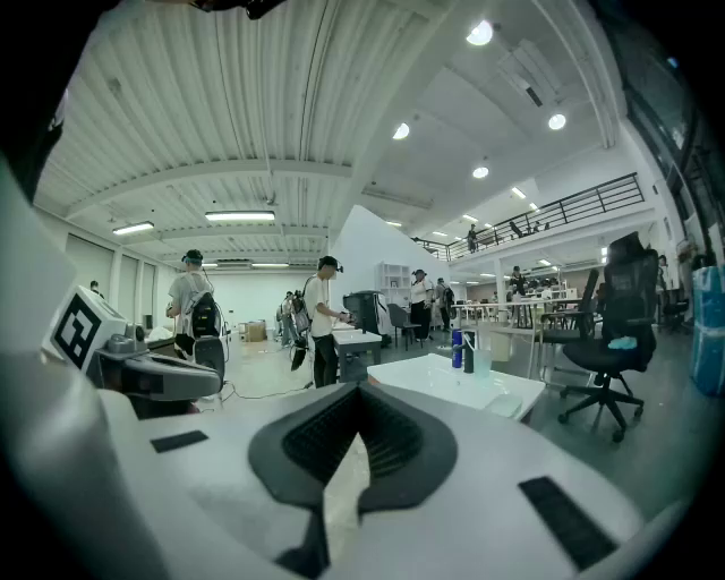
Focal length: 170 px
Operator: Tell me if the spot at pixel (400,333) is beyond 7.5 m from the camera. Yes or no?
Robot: no
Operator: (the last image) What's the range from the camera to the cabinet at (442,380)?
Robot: 0.61 m
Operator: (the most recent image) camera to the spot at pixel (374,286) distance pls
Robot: 3.90 m
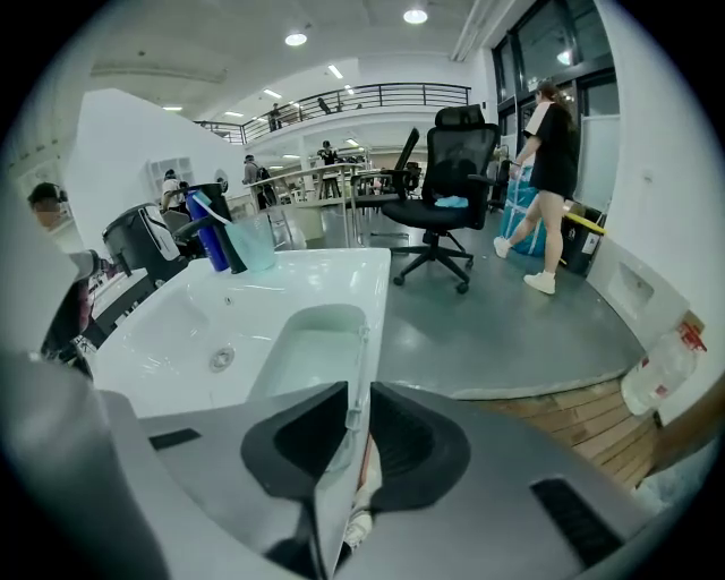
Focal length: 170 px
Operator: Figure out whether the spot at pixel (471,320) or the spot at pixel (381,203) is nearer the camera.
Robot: the spot at pixel (471,320)
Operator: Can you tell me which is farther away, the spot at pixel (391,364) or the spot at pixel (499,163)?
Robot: the spot at pixel (499,163)
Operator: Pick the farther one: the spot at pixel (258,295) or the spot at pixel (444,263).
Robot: the spot at pixel (444,263)
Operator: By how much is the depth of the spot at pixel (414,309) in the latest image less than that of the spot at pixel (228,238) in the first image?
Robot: 2.44 m
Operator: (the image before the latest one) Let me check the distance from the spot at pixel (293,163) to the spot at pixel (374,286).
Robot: 2.84 m
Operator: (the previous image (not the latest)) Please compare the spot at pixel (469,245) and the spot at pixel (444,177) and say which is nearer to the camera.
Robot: the spot at pixel (444,177)
